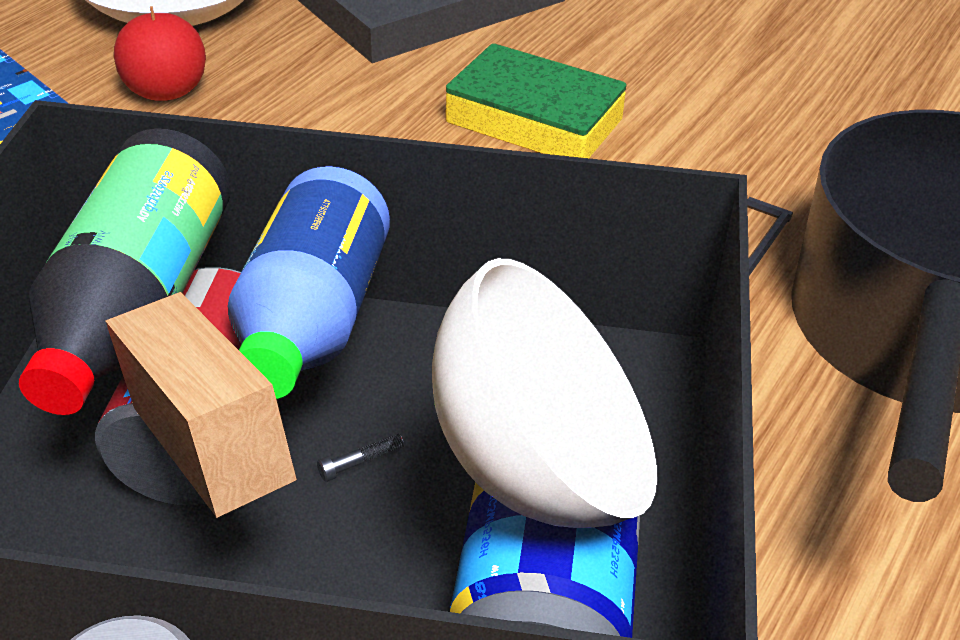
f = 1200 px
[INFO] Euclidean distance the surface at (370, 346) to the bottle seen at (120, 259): 18 centimeters.
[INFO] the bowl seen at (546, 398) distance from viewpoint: 55 centimeters.
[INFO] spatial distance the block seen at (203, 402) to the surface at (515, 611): 15 centimeters.
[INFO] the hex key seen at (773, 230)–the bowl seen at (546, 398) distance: 31 centimeters.
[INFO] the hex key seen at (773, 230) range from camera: 79 centimeters.
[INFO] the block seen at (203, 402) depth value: 47 centimeters.
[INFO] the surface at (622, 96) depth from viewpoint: 88 centimeters.
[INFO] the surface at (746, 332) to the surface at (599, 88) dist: 36 centimeters.
